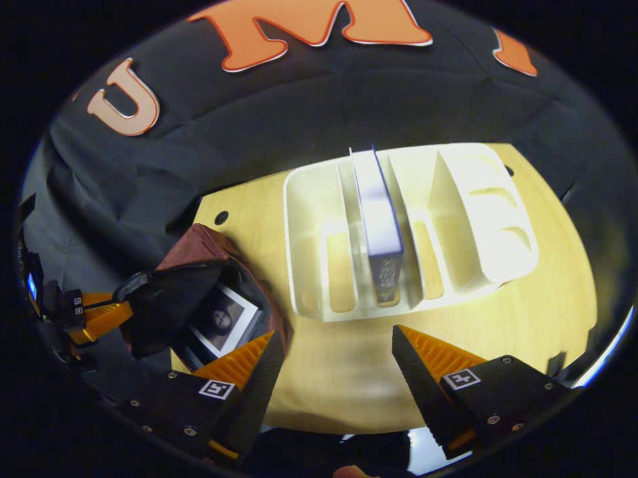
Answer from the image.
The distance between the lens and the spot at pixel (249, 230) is 53.8 centimetres.
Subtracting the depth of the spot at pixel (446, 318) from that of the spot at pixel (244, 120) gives 10.9 centimetres.
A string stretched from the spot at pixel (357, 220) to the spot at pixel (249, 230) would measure 28.6 centimetres.
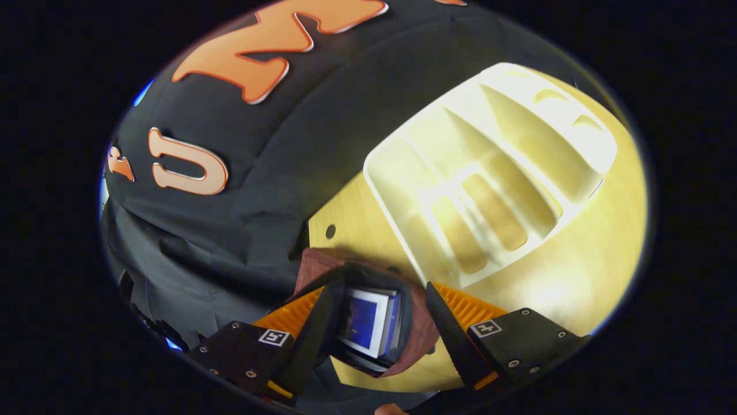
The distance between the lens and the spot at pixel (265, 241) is 71.9 centimetres.
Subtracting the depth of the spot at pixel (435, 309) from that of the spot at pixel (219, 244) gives 46.7 centimetres.
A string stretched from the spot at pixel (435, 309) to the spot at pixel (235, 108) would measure 50.5 centimetres.
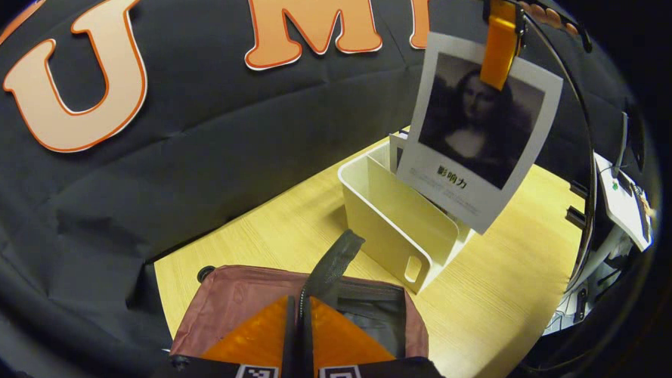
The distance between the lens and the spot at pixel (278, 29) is 33.3 centimetres.
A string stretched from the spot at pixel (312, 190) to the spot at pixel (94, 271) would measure 62.1 centimetres.
